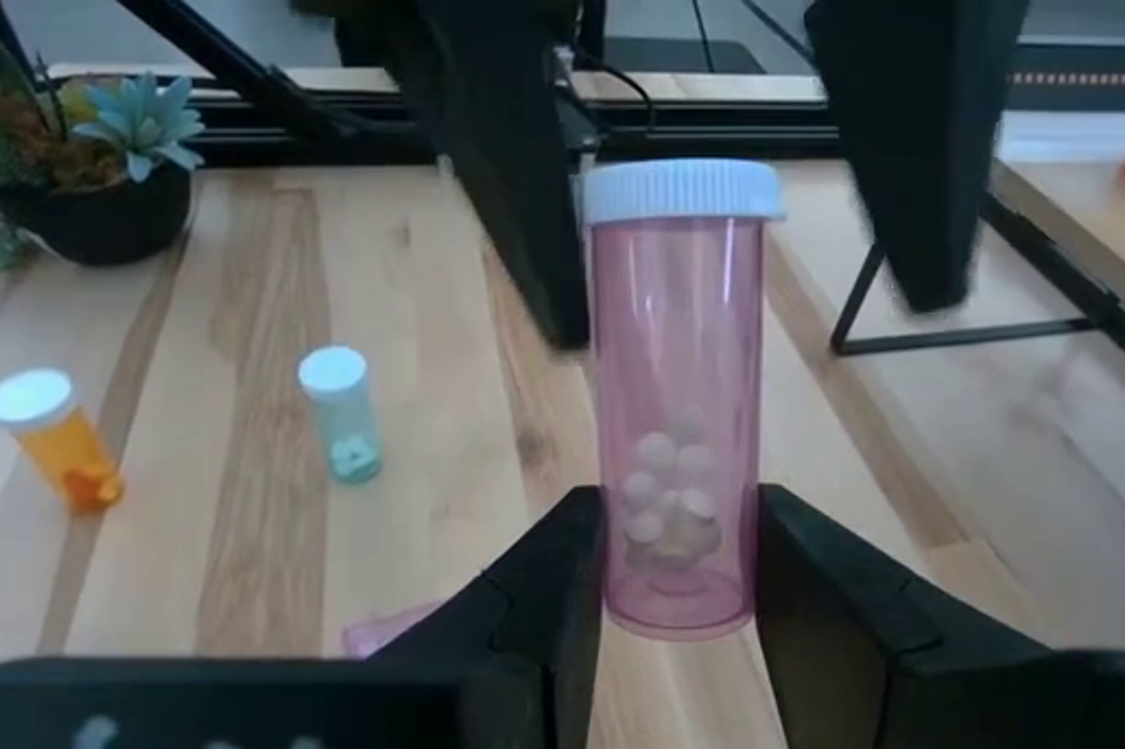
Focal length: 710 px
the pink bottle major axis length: 63mm.
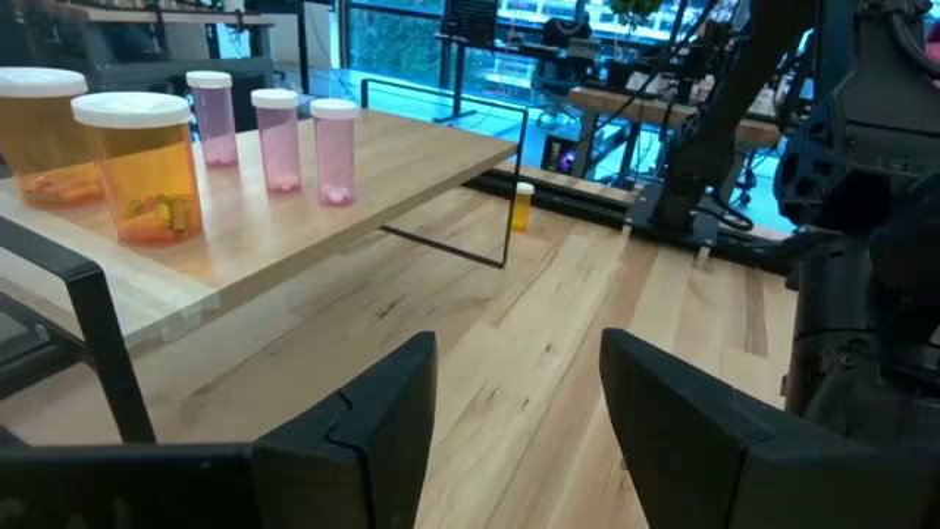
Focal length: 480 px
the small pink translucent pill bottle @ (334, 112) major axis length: 64mm.
